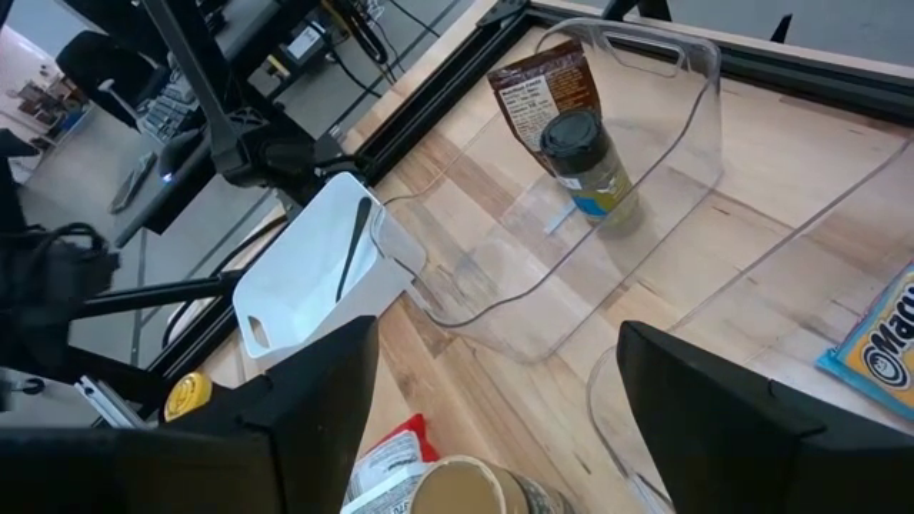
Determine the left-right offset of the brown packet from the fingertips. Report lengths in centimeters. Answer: right by 5.9 centimeters
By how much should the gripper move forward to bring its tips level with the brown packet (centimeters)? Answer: 29.7 centimeters
